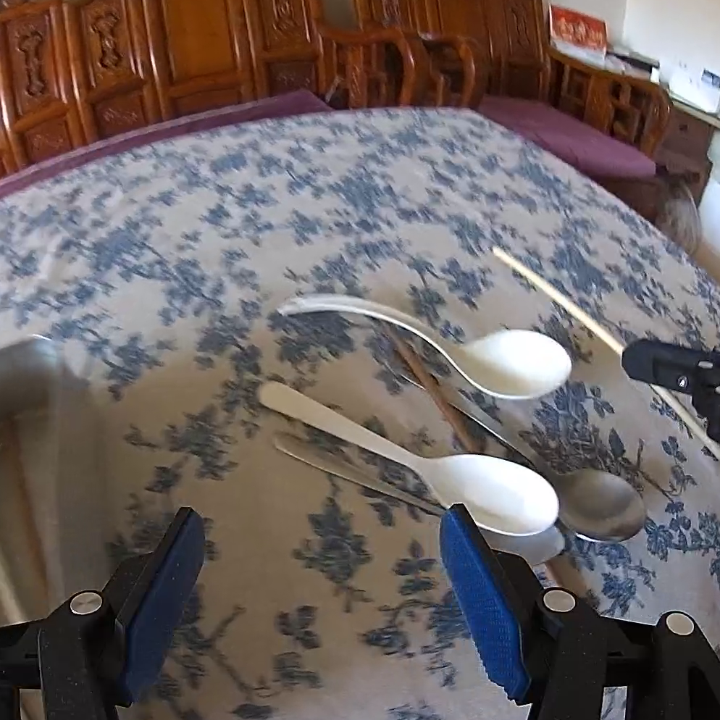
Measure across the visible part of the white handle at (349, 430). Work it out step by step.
Actual size ≈ 9.0 cm
Edge pixels: (259, 388), (419, 463)
Size in pixels = sqrt((419 - 259)^2 + (463 - 388)^2) = 177 px
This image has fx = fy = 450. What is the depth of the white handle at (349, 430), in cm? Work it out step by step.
Depth = focal length * actual size / size in pixels = 450 * 9.0 / 177 = 22.9 cm
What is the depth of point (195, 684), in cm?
14.8
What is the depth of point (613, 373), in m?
0.243
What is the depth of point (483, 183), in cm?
40.9
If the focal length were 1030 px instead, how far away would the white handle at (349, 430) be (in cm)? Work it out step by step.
Depth = focal length * actual size / size in pixels = 1030 * 9.0 / 177 = 52.4 cm
